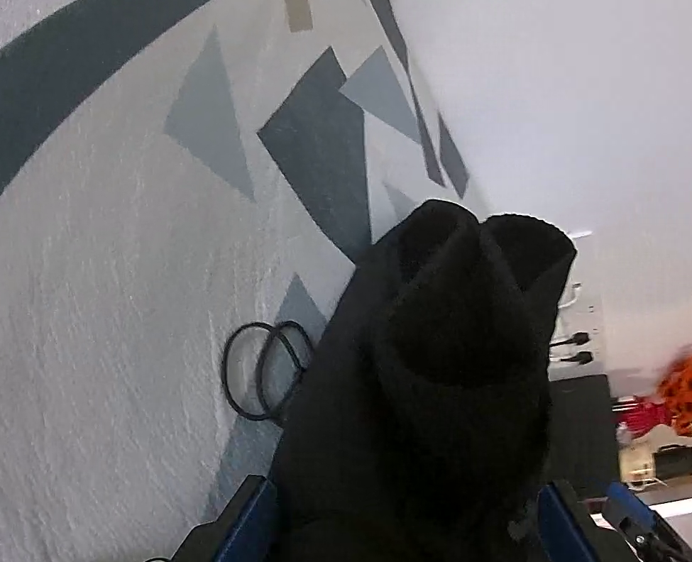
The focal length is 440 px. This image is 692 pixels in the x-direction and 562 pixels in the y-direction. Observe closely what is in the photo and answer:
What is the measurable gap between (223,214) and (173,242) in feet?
0.086

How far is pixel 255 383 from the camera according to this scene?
0.142 metres

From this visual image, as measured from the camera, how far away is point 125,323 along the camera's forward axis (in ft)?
0.337

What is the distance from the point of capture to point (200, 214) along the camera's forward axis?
0.445ft

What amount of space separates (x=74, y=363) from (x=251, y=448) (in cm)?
6.7

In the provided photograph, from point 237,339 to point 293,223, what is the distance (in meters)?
0.063

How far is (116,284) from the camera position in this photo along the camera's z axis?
0.102 m

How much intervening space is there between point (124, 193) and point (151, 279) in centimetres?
2.6

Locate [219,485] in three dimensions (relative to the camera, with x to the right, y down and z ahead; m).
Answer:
(-0.039, 0.059, 0.115)

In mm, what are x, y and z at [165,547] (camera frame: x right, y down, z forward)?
(-50, 66, 91)

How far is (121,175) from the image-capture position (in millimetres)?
109

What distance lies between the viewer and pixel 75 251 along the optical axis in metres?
0.093

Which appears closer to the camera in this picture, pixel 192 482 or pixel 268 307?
pixel 192 482

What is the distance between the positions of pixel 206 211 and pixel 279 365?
0.199 feet

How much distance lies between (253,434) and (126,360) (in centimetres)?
5.2

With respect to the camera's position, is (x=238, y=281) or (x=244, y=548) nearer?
(x=244, y=548)

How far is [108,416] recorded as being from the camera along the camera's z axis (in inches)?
3.58

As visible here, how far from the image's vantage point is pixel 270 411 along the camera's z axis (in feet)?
0.474

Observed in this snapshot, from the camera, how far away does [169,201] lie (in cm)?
12.4

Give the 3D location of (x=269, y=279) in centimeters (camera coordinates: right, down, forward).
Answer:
(-2.9, -0.1, 16.1)
